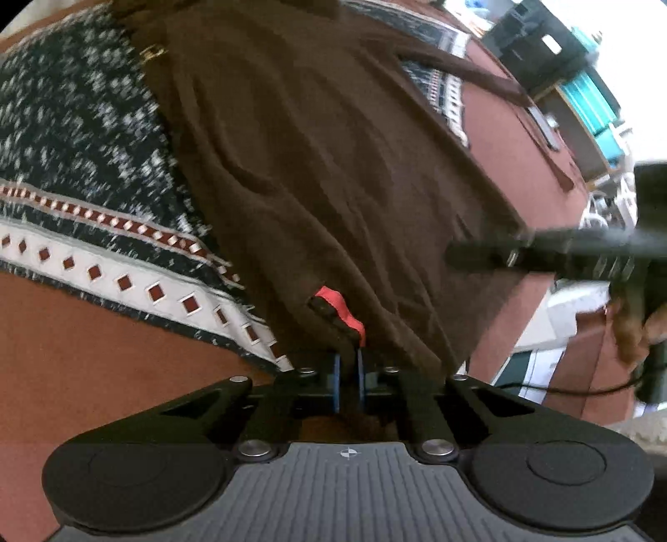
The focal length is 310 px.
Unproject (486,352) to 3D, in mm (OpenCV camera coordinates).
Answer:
(132, 64, 260)

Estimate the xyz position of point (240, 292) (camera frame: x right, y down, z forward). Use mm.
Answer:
(-58, 5, 169)

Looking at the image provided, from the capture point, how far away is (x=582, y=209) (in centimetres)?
51.1

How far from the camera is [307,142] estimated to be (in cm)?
20.7

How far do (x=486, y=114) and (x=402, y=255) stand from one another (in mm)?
344

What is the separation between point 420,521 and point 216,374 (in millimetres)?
139

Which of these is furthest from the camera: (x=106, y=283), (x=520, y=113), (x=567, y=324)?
(x=567, y=324)

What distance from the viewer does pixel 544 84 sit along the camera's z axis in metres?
1.184

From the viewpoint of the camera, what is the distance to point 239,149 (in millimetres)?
185

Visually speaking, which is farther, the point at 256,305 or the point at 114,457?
the point at 256,305

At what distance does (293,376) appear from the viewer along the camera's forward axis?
0.098 metres

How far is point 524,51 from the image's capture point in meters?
1.211

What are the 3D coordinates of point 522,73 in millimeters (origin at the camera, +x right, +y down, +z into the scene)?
(1066, -1247, 1299)

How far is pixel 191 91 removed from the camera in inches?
6.92

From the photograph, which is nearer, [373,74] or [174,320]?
[174,320]

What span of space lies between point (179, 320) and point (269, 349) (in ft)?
0.174

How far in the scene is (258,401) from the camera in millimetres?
81

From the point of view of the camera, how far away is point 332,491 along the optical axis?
0.158 ft

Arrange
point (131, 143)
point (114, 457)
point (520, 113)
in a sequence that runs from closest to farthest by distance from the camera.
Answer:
point (114, 457) < point (131, 143) < point (520, 113)

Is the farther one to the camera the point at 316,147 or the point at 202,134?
the point at 316,147

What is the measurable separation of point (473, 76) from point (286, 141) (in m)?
0.412

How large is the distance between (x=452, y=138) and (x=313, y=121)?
16.0 cm

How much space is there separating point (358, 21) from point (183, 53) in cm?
27.6
